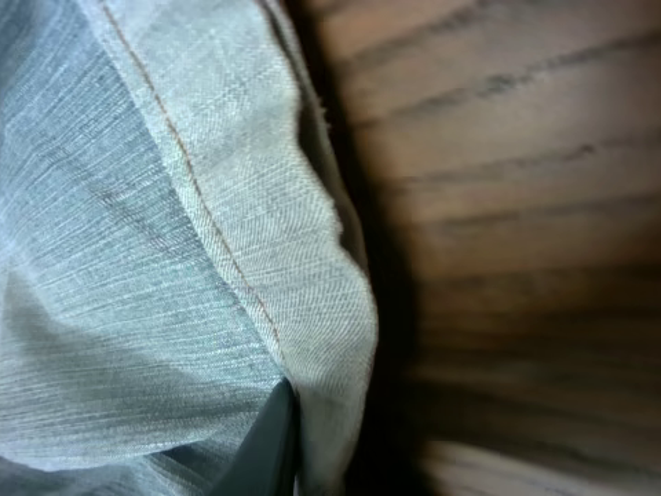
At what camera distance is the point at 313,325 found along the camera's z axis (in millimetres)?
82

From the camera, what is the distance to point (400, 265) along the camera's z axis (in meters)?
0.08

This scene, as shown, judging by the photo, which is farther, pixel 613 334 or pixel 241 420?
pixel 241 420

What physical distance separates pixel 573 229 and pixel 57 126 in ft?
0.37

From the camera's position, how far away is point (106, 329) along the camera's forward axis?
0.400 ft

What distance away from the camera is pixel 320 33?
0.218 feet

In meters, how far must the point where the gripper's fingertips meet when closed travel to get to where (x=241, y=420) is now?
0.02

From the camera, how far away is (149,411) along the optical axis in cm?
11.7

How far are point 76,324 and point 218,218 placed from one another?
0.242 ft

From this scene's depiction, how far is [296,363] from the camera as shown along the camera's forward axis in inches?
3.33

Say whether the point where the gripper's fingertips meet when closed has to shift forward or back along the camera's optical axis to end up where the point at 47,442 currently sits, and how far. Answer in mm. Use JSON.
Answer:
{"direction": "forward", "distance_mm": 42}

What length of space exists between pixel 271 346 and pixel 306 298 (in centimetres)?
1.4

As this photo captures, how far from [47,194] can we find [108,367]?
5.0cm

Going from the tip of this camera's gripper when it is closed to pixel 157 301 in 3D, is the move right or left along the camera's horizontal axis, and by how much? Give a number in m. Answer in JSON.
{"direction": "left", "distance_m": 0.039}

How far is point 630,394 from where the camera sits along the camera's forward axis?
0.213 feet

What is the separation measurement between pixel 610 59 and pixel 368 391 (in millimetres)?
71

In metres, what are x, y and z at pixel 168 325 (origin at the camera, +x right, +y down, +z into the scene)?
(-0.039, 0.019, 0.108)

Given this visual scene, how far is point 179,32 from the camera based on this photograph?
7.7 cm

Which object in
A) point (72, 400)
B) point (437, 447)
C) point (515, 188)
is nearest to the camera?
point (515, 188)

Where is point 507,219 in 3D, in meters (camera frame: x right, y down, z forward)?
(0.025, -0.004, 0.064)

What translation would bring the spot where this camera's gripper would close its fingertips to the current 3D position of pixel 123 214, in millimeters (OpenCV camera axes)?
(-47, -42, 10)

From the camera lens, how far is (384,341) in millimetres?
85

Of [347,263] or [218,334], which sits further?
[218,334]

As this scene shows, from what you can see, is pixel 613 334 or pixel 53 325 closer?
pixel 613 334

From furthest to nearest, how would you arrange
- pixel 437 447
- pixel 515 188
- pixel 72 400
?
pixel 72 400 → pixel 437 447 → pixel 515 188

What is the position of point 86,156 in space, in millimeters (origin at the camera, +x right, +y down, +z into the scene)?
(-58, -22, 105)

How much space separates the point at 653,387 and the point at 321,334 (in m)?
0.05
